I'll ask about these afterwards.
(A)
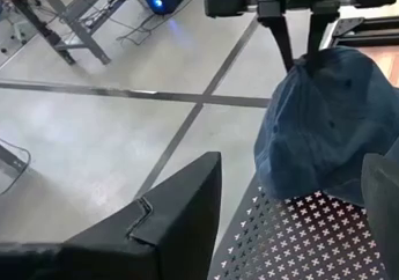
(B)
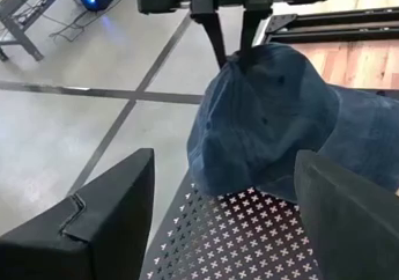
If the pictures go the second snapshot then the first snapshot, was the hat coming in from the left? yes
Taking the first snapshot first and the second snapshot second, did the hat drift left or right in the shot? left
